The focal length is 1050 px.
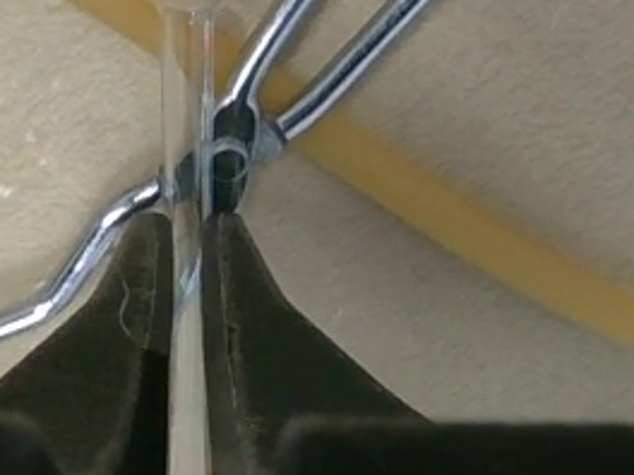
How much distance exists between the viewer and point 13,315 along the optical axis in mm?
168

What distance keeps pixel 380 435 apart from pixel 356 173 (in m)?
0.123

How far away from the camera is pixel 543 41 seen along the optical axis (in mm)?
149

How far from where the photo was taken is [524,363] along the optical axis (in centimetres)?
17.3

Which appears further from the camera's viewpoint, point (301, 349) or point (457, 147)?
point (457, 147)

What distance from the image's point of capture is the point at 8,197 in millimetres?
160

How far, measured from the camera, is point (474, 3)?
0.480 ft

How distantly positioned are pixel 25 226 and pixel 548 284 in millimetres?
82

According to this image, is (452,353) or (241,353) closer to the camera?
(241,353)

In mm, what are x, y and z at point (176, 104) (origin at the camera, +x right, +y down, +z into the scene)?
(-21, -19, 150)

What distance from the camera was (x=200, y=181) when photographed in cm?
15.0

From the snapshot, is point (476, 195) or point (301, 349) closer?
point (301, 349)

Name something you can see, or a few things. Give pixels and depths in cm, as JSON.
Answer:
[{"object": "tan rubber tube", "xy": [603, 301], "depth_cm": 16.8}]

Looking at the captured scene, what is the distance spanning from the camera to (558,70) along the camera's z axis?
0.151 metres

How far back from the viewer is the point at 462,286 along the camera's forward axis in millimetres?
167

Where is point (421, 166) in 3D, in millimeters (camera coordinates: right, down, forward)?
(15, -11, 157)

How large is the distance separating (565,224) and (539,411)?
0.034 meters
